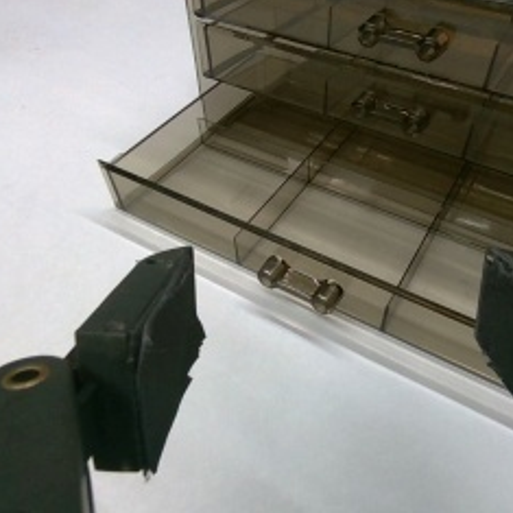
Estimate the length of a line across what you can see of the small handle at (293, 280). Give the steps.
Actual span ~ 3.3 cm
Edges: (263, 266), (336, 301)
Apparent span = sqrt((336 - 263)**2 + (301 - 266)**2) = 81 px
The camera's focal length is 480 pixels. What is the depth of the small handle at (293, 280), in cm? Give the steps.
Depth = focal length * actual span / apparent span = 480 * 3.3 / 81 = 19.6 cm
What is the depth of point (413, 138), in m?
0.217
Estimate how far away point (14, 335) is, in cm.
19.2
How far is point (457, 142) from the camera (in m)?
0.208
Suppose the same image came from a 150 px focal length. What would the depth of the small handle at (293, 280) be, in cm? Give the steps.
Depth = focal length * actual span / apparent span = 150 * 3.3 / 81 = 6.1 cm
